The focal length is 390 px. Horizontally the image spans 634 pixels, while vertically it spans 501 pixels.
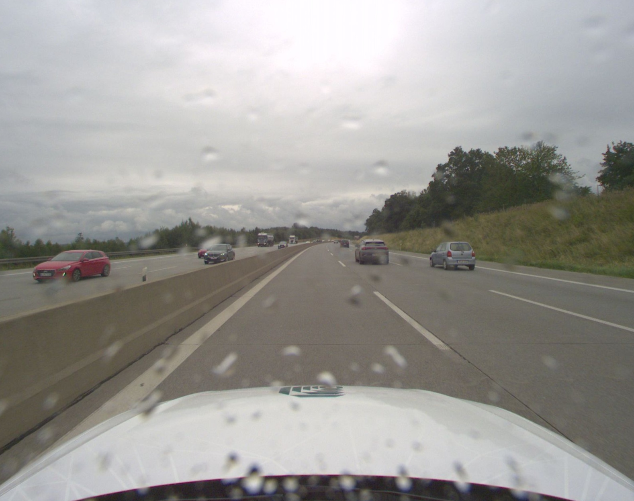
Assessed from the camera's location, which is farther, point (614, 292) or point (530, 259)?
point (530, 259)

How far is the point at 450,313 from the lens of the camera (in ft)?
27.2

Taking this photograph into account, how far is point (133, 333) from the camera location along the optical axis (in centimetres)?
514

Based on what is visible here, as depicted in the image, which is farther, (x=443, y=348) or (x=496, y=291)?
(x=496, y=291)

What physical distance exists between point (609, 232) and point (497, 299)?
761 inches

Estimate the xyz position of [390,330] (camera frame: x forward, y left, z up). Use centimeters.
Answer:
(661, -122, -132)

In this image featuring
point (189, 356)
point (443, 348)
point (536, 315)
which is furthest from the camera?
point (536, 315)

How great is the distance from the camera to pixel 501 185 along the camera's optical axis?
208 ft

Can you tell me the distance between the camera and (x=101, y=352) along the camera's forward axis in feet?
14.3

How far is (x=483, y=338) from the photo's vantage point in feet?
20.0

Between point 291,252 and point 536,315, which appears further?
point 291,252

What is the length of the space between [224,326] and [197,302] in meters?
1.35

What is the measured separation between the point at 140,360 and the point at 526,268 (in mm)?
20815

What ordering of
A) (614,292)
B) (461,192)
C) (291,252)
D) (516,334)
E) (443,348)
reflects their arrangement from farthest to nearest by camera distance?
1. (461,192)
2. (291,252)
3. (614,292)
4. (516,334)
5. (443,348)

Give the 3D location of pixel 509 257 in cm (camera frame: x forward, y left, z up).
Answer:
(2700, -1309, -47)

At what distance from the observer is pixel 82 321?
412 cm

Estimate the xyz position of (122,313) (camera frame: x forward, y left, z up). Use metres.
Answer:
(4.96, 2.50, -0.79)

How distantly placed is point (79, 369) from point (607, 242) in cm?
2747

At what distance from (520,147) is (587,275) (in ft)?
210

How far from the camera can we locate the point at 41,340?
3.46 meters

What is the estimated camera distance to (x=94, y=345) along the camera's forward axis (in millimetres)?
4262

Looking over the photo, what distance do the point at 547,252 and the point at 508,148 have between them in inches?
1780

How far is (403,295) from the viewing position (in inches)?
428
